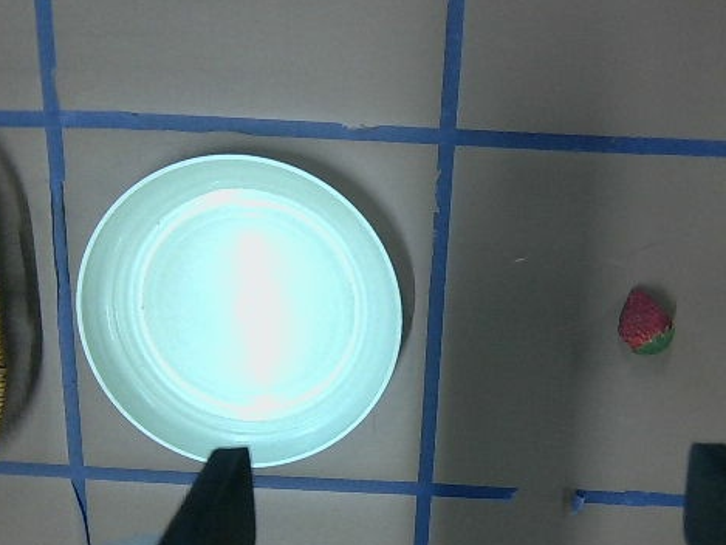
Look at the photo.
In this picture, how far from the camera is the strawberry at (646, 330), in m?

0.437 m.

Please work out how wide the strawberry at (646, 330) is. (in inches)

1.4 in.

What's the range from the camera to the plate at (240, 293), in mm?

456 mm.

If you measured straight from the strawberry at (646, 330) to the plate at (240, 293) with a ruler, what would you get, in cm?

25.1 cm.

